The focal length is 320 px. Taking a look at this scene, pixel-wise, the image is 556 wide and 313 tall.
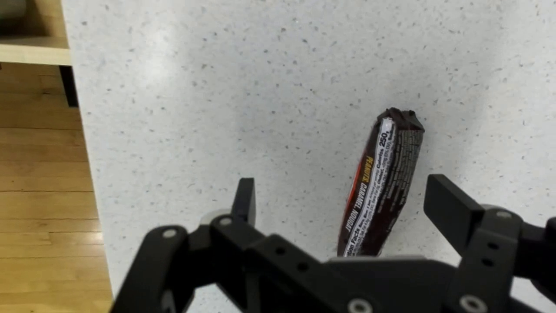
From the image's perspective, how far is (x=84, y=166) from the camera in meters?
1.096

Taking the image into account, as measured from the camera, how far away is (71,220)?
1176 millimetres

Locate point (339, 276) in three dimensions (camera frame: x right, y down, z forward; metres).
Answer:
(0.014, 0.030, 0.078)

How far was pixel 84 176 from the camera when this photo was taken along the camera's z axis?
1111 mm

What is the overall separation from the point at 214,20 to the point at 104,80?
7.4cm

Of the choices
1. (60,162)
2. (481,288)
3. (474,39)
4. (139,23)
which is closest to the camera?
(481,288)

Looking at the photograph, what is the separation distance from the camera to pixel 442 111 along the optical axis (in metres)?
0.219

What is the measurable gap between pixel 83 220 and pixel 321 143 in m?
1.255

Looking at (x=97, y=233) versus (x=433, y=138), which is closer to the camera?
(x=433, y=138)

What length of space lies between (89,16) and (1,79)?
3.592 feet

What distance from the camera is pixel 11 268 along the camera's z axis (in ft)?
4.046

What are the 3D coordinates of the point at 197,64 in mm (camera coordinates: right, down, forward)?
(-50, -53, 189)

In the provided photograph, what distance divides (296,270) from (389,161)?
0.135 metres

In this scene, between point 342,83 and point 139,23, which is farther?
point 342,83

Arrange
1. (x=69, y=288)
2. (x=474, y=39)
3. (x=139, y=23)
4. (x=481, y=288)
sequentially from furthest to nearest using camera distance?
1. (x=69, y=288)
2. (x=474, y=39)
3. (x=139, y=23)
4. (x=481, y=288)

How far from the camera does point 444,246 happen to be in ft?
0.877

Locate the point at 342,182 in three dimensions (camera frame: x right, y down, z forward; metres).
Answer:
(0.045, 0.022, 0.233)

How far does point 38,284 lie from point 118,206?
4.743 feet

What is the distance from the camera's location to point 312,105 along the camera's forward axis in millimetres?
207

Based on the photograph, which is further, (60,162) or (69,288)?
(69,288)

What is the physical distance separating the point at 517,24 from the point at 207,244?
22.7 centimetres

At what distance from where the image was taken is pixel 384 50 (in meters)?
0.198

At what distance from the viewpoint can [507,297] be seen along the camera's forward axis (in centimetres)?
7.2
